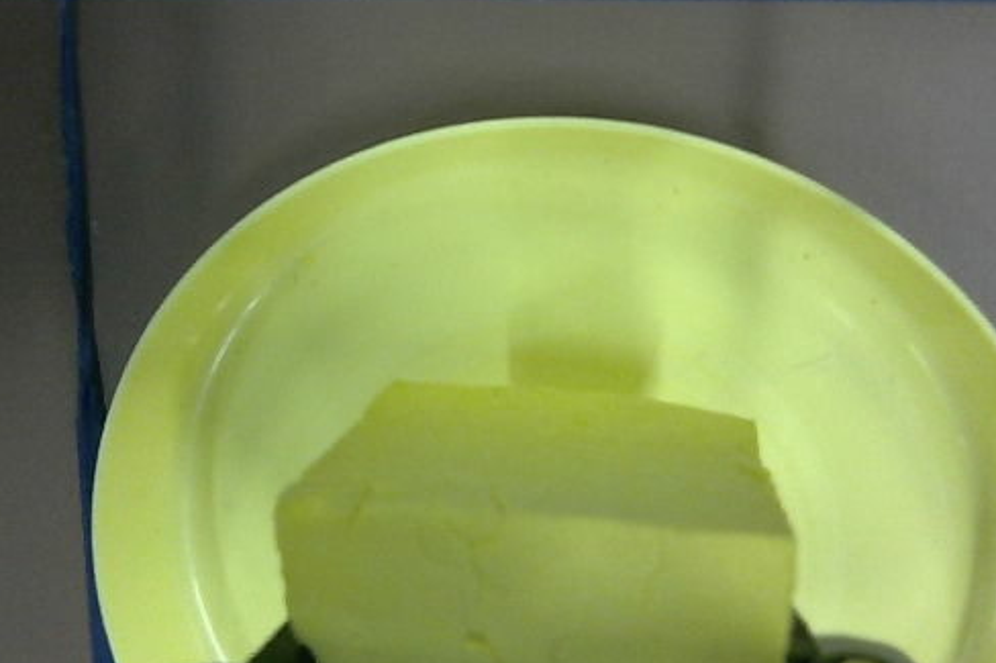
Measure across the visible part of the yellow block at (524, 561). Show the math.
True span ≈ 6.3 cm
Opposite edges: (282, 561), (792, 561)
Span in pixels = 792 - 282 = 510 px
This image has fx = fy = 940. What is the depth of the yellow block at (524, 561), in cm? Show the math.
Distance = focal length × true span / span in pixels = 940 × 6.3 / 510 = 11.6 cm
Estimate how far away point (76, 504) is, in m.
0.221
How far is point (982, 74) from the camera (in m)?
0.170
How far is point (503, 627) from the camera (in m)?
0.119
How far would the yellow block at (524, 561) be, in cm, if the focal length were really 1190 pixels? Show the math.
Distance = focal length × true span / span in pixels = 1190 × 6.3 / 510 = 14.7 cm
